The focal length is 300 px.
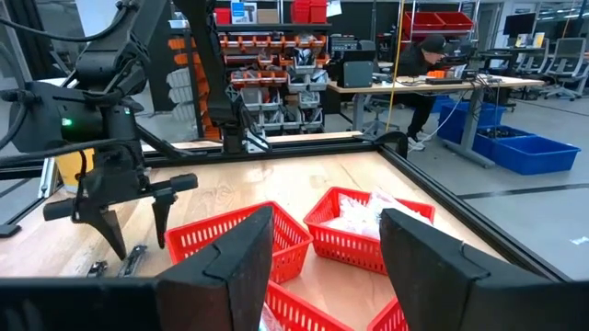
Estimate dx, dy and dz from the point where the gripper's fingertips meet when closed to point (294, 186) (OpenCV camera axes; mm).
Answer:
(-13, 21, 488)

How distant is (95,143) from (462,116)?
3.244 meters

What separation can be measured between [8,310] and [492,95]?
3.451 metres

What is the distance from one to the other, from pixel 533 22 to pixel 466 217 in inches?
205.06

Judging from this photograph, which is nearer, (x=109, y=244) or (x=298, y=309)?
(x=298, y=309)

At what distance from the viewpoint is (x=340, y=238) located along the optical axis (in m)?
0.370

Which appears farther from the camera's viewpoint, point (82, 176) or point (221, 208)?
point (221, 208)

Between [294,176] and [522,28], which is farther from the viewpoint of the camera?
[522,28]

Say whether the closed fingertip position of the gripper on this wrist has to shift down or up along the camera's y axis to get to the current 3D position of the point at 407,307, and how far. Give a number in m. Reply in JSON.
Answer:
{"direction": "down", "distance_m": 0.022}

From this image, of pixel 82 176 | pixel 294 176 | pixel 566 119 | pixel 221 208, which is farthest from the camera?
pixel 566 119

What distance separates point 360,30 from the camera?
13.424 ft

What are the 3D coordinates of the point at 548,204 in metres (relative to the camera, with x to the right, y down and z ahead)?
(1.737, 0.263, 2.024)

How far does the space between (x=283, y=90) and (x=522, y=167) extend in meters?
2.086

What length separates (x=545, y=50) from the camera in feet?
14.623

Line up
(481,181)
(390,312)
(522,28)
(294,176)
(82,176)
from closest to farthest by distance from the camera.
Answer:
(390,312) < (82,176) < (294,176) < (481,181) < (522,28)

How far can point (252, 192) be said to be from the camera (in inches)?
22.60

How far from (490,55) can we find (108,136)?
17.119 ft

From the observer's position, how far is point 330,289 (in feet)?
1.143

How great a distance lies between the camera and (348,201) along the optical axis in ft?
1.343

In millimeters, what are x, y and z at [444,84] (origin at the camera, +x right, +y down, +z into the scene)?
(1177, -656, 2358)

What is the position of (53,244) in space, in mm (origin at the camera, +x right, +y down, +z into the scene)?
(-357, 115, 433)

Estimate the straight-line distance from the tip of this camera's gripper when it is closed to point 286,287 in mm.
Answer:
274

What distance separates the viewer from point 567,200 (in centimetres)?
205.7

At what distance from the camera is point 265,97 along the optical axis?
225.8 cm

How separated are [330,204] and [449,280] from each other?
0.389m

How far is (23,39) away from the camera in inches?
21.90

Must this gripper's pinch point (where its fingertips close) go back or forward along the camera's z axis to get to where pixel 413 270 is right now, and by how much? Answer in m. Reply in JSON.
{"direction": "back", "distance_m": 0.030}
